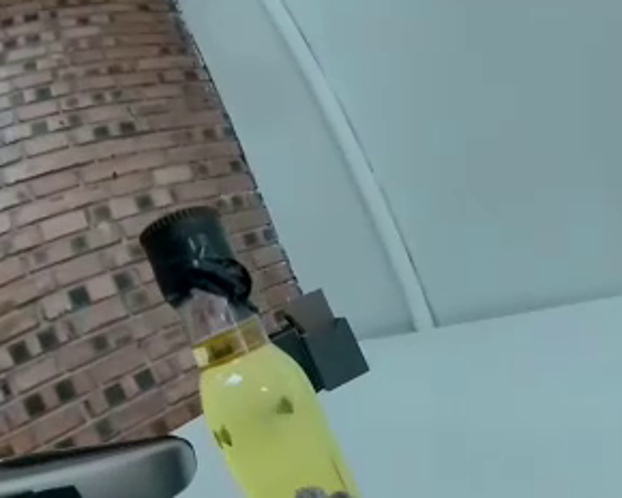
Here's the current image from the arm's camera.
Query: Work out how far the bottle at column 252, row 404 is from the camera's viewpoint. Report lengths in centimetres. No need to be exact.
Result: 10
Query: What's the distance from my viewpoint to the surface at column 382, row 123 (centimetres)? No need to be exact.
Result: 62
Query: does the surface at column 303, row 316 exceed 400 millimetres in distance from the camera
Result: yes
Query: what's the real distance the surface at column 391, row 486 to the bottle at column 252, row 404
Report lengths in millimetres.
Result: 169
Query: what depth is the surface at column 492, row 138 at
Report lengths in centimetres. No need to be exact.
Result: 48
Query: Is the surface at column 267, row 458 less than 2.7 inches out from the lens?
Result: no
